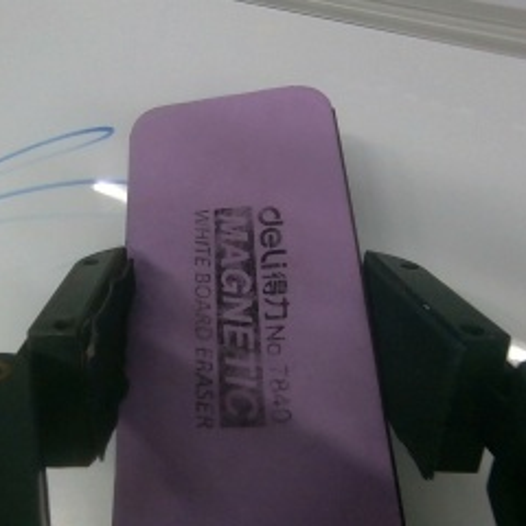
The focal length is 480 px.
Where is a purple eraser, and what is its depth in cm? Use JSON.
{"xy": [253, 448], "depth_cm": 7.7}
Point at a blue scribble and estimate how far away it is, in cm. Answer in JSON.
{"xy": [53, 147], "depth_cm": 16.0}
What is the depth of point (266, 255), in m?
0.088
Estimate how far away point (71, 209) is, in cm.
15.0
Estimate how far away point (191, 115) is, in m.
0.103
